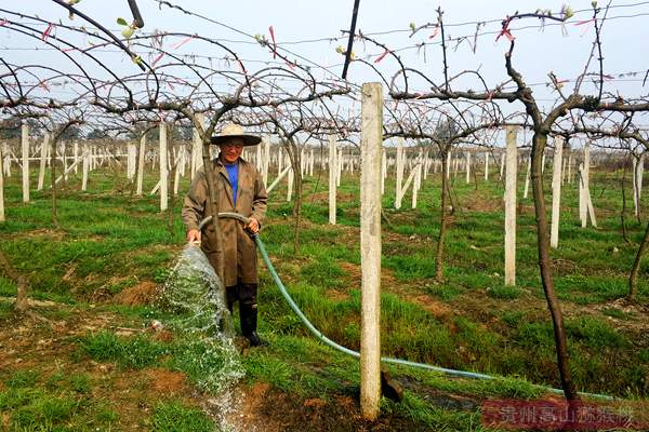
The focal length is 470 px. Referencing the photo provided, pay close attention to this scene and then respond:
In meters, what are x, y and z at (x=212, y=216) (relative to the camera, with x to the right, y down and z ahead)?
(-0.90, 0.00, 3.73)

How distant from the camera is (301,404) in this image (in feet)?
10.6

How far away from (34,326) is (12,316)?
305mm

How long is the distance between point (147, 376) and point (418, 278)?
4.68 meters

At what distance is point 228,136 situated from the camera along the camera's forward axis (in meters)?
3.94

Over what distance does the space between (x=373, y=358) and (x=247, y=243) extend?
167 centimetres

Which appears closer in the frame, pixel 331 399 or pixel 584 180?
pixel 331 399

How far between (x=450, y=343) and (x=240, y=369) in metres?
2.83

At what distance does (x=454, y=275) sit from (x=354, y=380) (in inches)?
162

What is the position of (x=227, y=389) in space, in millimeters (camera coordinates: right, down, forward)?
(-701, 1257, 3371)

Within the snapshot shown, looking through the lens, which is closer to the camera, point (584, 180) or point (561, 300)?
point (561, 300)

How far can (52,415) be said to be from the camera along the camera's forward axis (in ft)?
9.55

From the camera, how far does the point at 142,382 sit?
3.38 meters

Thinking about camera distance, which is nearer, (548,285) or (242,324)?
(548,285)

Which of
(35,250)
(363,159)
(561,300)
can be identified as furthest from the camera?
(35,250)

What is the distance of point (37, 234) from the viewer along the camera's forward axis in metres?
8.88

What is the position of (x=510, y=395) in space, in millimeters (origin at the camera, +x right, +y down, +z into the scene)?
(1477, 1434, 3705)

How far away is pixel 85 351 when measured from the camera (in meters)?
3.74

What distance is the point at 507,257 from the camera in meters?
6.85

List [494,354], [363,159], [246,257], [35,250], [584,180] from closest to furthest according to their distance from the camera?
[363,159] → [246,257] → [494,354] → [35,250] → [584,180]

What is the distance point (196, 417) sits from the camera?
3059mm

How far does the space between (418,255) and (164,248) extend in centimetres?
441

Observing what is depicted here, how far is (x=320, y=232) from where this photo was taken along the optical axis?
33.0ft
